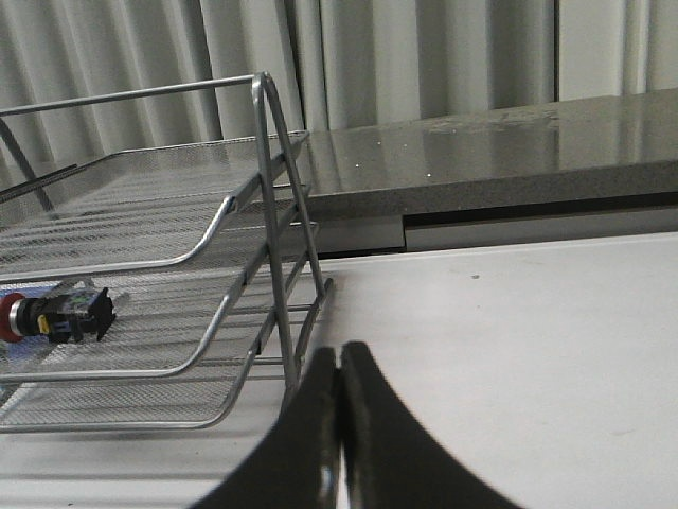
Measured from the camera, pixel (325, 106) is 129.3 cm away.
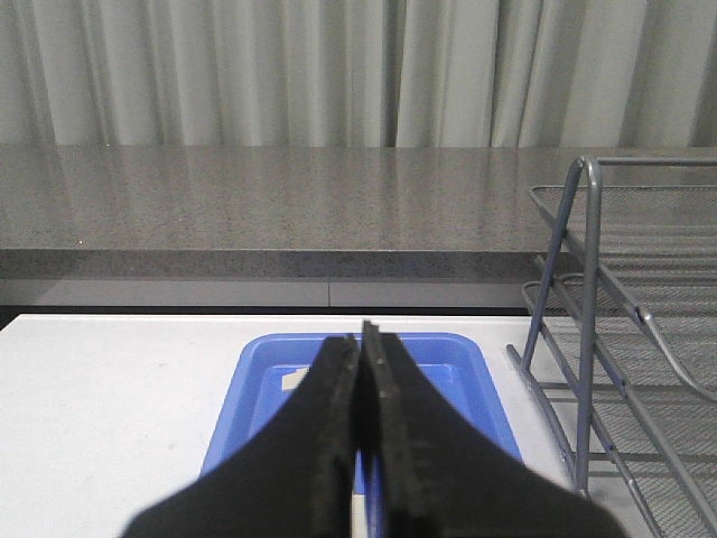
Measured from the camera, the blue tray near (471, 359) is 59.4 cm away.
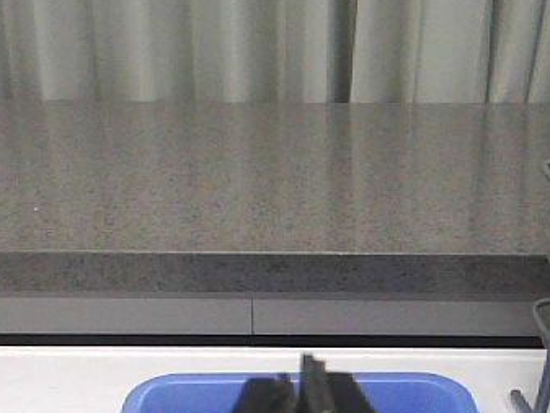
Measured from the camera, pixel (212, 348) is 73.7 cm away.
